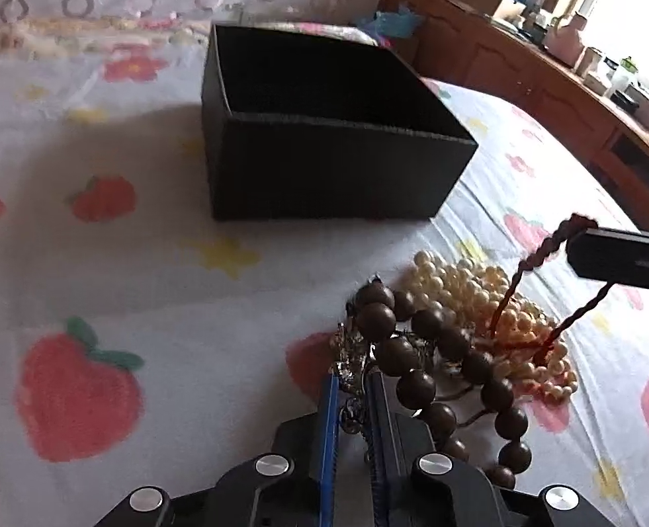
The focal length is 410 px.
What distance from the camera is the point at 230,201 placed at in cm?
17.9

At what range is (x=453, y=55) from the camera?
5.258 feet

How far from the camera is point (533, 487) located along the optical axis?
133 millimetres

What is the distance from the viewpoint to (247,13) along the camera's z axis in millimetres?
1770

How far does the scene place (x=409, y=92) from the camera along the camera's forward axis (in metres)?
0.24

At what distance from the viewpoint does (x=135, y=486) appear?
0.10 m

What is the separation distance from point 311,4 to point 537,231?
205.8 cm

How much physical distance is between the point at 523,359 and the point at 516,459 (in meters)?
0.05

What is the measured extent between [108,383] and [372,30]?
1.88m

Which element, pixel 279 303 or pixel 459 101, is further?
pixel 459 101

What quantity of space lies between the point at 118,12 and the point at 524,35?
1.87 m

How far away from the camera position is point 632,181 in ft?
3.34

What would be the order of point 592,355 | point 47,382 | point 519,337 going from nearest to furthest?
point 47,382
point 519,337
point 592,355

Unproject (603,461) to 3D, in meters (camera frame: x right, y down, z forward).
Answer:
(0.136, 0.097, 0.148)

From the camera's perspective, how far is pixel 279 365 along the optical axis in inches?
5.76

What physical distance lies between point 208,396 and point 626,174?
1.40 metres

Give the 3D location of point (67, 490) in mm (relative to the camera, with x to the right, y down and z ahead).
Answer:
(-82, 69, 94)

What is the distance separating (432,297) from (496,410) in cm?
5.9

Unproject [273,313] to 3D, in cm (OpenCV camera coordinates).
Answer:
(-2.0, 2.0, 16.1)

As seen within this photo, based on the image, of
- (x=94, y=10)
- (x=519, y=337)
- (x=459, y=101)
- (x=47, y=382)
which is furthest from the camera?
(x=94, y=10)

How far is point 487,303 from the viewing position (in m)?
0.18

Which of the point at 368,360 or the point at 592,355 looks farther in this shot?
the point at 592,355

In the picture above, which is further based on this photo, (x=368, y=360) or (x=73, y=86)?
(x=73, y=86)
